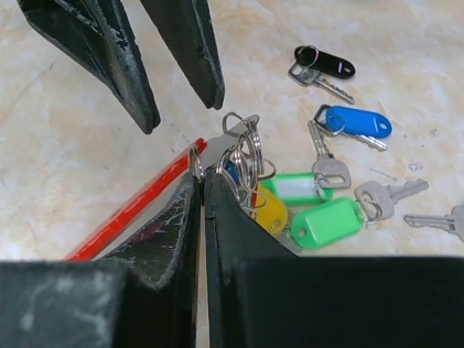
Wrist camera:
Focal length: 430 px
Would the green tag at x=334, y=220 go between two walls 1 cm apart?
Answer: No.
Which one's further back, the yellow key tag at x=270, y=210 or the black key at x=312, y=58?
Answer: black key
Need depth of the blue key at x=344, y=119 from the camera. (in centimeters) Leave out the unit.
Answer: 29.9
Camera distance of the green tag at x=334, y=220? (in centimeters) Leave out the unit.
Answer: 25.3
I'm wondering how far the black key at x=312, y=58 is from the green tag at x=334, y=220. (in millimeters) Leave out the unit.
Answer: 130
